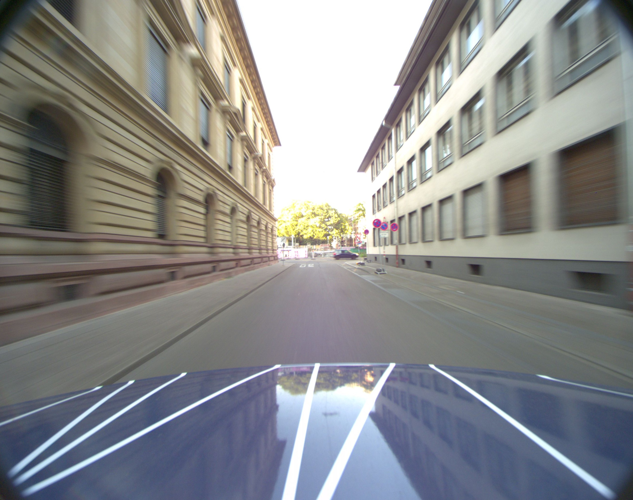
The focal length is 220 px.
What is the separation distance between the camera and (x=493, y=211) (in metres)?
7.76

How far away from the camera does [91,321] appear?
4.83 metres

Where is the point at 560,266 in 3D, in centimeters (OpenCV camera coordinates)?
(621, 37, 568)

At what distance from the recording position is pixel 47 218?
518 cm

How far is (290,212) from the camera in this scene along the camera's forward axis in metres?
71.9

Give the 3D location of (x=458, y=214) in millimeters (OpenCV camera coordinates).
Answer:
(6105, -1651, 9636)

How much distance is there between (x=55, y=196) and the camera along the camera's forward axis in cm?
491

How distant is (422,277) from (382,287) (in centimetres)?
343

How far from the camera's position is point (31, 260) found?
4282mm

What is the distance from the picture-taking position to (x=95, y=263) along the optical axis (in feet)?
17.0

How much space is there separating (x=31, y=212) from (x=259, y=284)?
7792mm

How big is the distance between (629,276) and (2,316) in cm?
1122

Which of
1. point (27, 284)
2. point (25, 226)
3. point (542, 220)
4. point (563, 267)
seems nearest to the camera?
point (27, 284)

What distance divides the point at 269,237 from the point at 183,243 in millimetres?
16326

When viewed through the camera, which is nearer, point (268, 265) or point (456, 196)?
point (456, 196)

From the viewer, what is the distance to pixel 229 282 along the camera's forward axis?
1152cm

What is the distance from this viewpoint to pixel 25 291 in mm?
3878

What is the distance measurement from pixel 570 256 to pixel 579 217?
96 centimetres

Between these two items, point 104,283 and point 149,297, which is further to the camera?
point 149,297

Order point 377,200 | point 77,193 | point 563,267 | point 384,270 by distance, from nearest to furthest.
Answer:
point 77,193 < point 563,267 < point 384,270 < point 377,200

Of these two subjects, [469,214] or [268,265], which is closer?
[469,214]

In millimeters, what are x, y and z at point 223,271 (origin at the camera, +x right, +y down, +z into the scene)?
(-5071, 996, 11896)

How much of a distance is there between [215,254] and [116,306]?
6.36 meters
